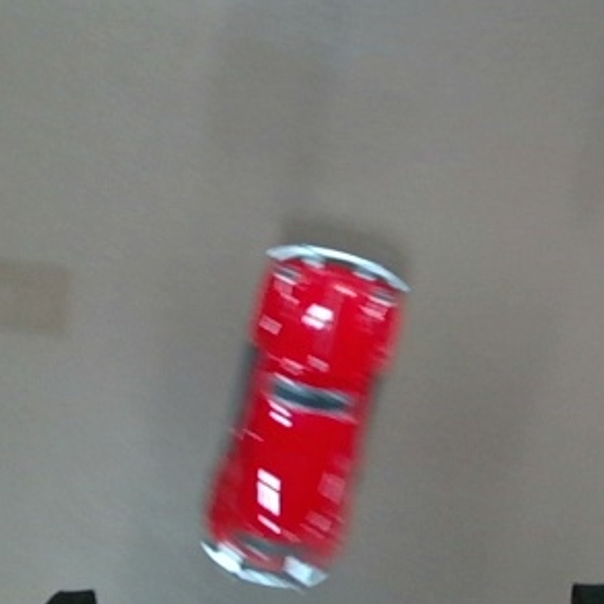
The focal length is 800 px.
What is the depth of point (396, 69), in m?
0.26
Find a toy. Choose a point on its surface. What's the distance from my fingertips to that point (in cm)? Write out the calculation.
Where the fingertips would meet: pixel (339, 603), depth ≈ 16.4 cm
Toy: pixel (306, 415), depth ≈ 25.3 cm
Forward = object depth - fingertip depth = 25.3 - 16.4 = 8.9 cm
Right of the fingertips ≈ -1.6 cm
Down from the fingertips ≈ -2.6 cm
Total distance = √(forward² + right² + down²) = √(8.9² + (-1.6)² + (-2.6)²) = 9.4 cm
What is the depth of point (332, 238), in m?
0.27
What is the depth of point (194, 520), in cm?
28.3
